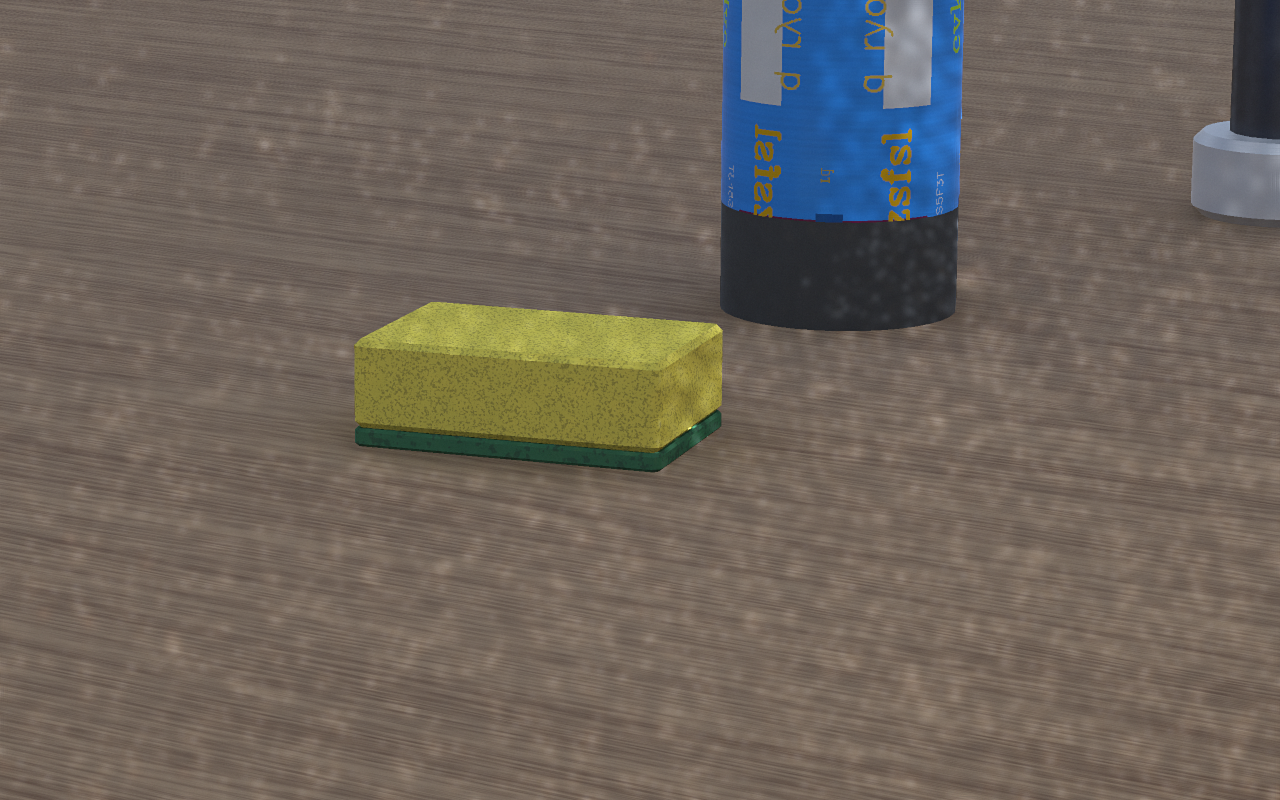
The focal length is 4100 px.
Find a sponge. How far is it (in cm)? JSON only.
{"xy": [539, 386], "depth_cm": 128.3}
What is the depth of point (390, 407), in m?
1.30
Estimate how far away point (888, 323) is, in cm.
148.9
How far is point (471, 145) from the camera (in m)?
1.88
